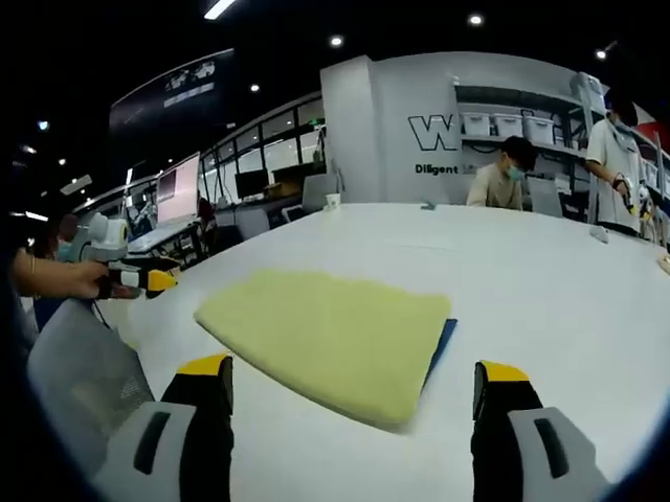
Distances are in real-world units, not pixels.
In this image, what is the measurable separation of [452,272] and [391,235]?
270 mm

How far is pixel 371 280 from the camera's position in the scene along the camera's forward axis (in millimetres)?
384

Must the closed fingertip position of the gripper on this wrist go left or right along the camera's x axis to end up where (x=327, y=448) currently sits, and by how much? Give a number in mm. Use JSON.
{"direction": "left", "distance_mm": 27}

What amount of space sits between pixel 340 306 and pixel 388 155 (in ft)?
9.04

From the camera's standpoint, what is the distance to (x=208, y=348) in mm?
251

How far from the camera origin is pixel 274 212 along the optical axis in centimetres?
227.1

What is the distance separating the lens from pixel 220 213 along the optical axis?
2557 millimetres

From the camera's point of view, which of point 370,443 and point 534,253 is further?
point 534,253

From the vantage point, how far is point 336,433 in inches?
5.68

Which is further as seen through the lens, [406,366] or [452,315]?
[452,315]

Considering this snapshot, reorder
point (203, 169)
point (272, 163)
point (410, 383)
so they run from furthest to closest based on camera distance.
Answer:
point (203, 169), point (272, 163), point (410, 383)

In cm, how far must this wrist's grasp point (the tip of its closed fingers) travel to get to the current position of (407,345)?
12.6

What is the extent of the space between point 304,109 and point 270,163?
131.9 cm

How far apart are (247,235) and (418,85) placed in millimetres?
2850

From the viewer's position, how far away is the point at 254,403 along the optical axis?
17.5cm

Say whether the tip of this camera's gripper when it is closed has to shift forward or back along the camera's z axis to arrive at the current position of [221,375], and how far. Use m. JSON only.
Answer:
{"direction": "back", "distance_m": 0.052}

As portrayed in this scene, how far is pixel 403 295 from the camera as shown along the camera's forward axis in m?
0.33

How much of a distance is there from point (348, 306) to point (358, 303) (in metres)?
0.02

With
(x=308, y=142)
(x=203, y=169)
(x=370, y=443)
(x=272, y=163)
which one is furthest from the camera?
(x=203, y=169)

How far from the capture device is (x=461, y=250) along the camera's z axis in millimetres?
467

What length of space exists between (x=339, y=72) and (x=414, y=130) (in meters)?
1.28

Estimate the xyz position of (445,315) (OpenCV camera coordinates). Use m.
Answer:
(0.133, 0.072, 0.270)

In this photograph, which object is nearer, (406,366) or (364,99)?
(406,366)

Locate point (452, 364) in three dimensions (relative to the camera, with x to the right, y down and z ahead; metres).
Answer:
(0.112, 0.108, 0.196)

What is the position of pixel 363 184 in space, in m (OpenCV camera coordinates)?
(0.217, -0.963, 2.639)

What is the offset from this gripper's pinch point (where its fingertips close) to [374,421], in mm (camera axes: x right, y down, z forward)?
(12, 82, 24)

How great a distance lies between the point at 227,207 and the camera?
2.55 metres
